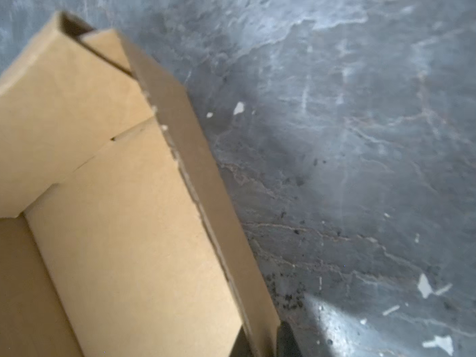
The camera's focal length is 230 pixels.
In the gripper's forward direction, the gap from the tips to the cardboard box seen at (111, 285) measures 0.047 meters.
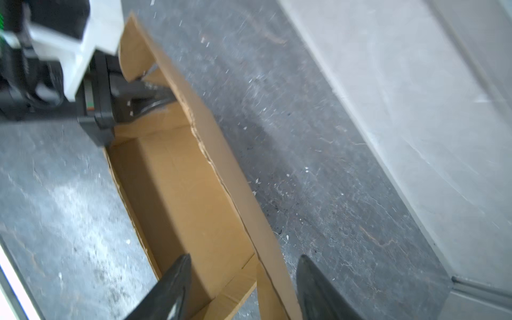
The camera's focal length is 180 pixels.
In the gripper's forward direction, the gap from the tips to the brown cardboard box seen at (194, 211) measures 0.176 meters.
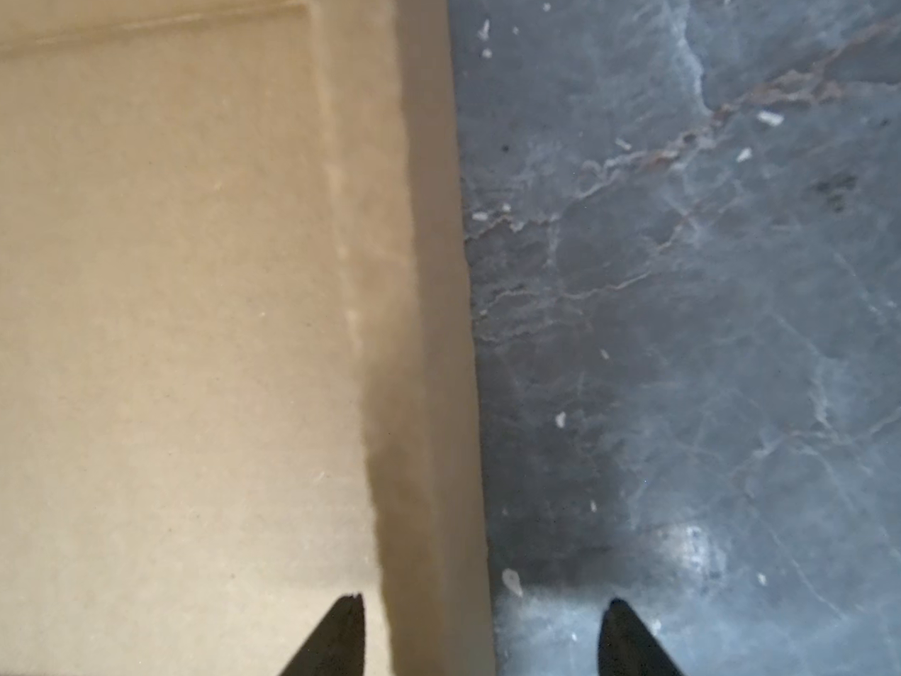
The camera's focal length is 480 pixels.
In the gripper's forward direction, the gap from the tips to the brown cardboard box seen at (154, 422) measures 0.031 meters.
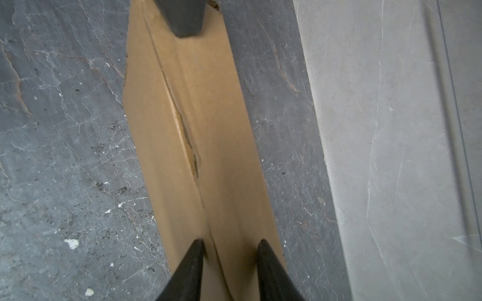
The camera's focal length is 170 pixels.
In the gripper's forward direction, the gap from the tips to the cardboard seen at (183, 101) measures 0.023 meters.
